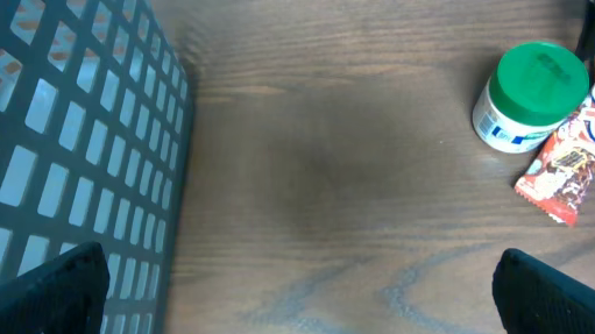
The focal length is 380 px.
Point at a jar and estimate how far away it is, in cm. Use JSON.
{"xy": [536, 89], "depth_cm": 28.8}
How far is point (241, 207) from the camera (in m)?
0.368
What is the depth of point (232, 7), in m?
0.477
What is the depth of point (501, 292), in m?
0.082
